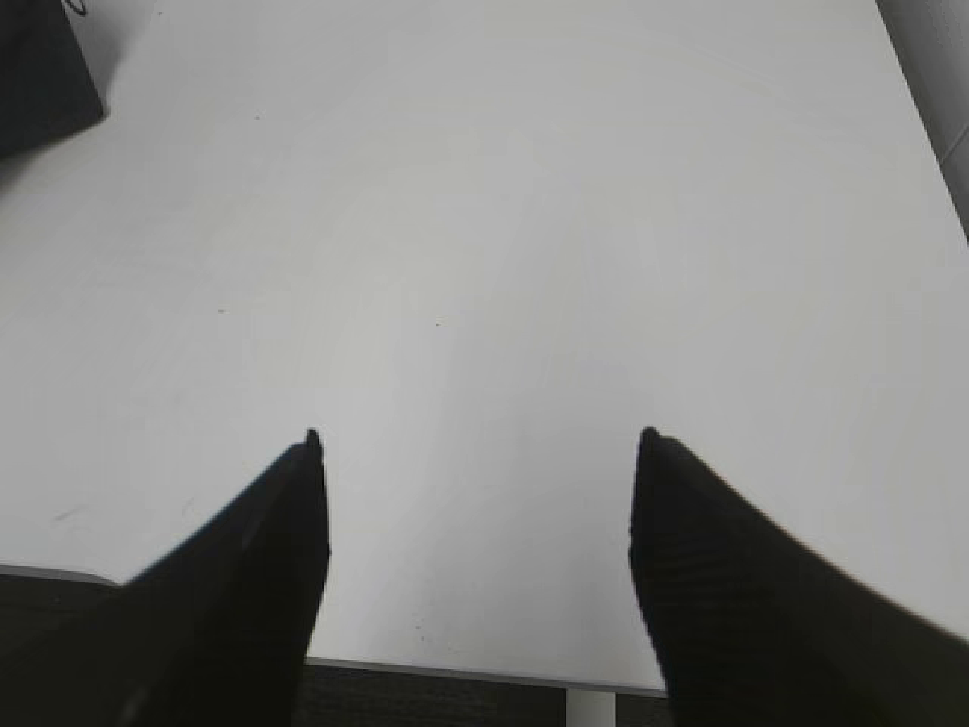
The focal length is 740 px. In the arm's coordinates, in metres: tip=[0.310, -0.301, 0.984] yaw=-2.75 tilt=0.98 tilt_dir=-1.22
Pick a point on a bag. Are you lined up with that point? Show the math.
Bag: at (46, 76)
Spot straight below the gripper: (438, 679)
Error right in the image ~ -0.231 m
Error up in the image ~ 0.317 m
Image right, in the arm's axes = (cos(yaw), sin(yaw)) = (cos(-2.75), sin(-2.75)) = (-0.924, -0.382)
Image up, in the arm's axes = (-sin(yaw), cos(yaw)) = (0.382, -0.924)
Move = error right * image right + error up * image up = -0.231 * (-0.924, -0.382) + 0.317 * (0.382, -0.924) = (0.335, -0.205) m
Target = tip + move = (0.310, -0.301) + (0.335, -0.205) = (0.645, -0.506) m
Length of the move = sqrt(0.335**2 + (-0.205)**2) = 0.393 m
Lined up (within 0.02 m)? 0.393 >= 0.02, so no
